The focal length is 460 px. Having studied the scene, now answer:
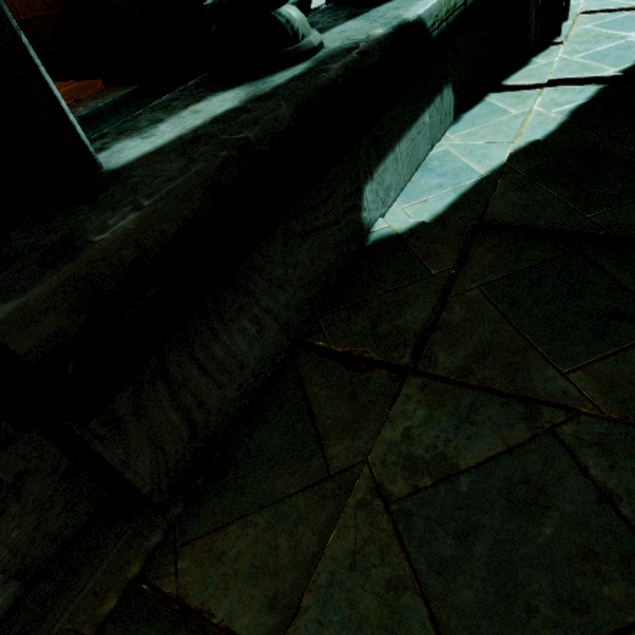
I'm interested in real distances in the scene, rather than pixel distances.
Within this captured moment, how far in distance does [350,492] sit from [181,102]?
131 cm

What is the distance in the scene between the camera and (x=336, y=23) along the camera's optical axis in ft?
6.27

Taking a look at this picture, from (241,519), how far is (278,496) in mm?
107

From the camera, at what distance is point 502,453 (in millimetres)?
1129

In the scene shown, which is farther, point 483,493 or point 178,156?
point 178,156

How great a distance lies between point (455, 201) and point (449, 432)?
4.02ft

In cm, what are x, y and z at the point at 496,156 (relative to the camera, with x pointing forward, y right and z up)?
(225, 93, 83)

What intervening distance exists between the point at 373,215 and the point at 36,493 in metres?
1.52

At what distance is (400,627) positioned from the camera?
0.94m

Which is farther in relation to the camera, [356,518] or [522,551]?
[356,518]

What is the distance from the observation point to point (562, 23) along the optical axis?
3241 mm

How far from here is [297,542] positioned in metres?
1.15

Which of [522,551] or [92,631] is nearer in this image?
[522,551]

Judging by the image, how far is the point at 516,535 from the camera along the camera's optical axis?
0.99 metres

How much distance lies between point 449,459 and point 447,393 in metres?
0.20

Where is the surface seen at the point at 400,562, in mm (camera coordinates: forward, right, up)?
(1025, 190, -540)

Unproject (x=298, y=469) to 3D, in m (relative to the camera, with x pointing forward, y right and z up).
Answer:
(1.29, -0.04, -0.41)

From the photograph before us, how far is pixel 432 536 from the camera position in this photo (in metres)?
1.04

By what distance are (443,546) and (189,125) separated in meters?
1.27

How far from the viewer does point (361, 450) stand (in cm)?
128

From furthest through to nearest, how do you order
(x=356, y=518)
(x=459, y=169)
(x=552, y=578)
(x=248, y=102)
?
(x=459, y=169) > (x=248, y=102) > (x=356, y=518) > (x=552, y=578)

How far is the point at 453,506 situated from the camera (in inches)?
42.3

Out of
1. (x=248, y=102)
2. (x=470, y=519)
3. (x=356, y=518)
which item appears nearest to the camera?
(x=470, y=519)
